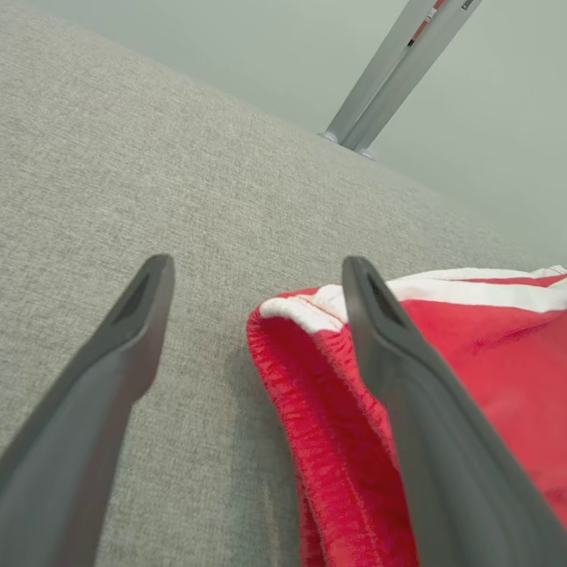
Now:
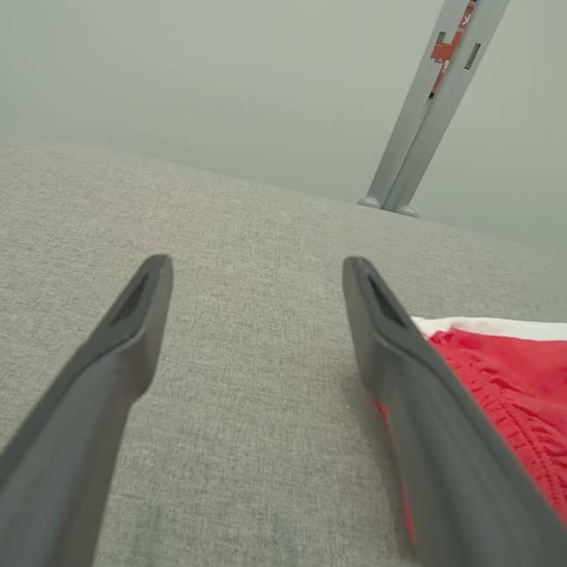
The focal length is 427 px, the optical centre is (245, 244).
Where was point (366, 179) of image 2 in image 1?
[332, 109]
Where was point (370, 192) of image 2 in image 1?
[333, 125]
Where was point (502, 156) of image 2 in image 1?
[472, 116]
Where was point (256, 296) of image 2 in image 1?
[175, 221]
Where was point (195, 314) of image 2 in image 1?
[87, 233]
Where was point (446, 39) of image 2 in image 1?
out of view
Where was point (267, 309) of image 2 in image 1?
[185, 240]
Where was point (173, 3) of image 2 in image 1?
out of view
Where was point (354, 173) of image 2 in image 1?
[318, 102]
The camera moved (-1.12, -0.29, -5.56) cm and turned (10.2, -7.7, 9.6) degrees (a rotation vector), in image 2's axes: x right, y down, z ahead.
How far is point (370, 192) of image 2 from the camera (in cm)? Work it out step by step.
In image 1: (333, 125)
Lens distortion: small
With the camera's turn undone = (333, 125) rotated by (-10.2, 7.7, -9.6) degrees = (375, 183)
Shift in y = 183 - 192 = -9 px, too small to triangulate
Depth by eye: about 71.6 cm
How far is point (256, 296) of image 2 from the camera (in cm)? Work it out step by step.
In image 1: (175, 221)
Lens distortion: small
With the camera's turn undone = (175, 221) rotated by (-10.2, 7.7, -9.6) degrees = (236, 304)
Shift in x = 236 - 256 = -20 px
Pixels from centre = 236 - 245 = -9 px
Depth = (focal length * move right - pixels from centre * move ahead) / shift = (427 * (-1.12) - (-9) * (-5.56)) / (-20) = (-478.24 - 50.04) / (-20) = -528.28 / (-20) = 26.4 cm
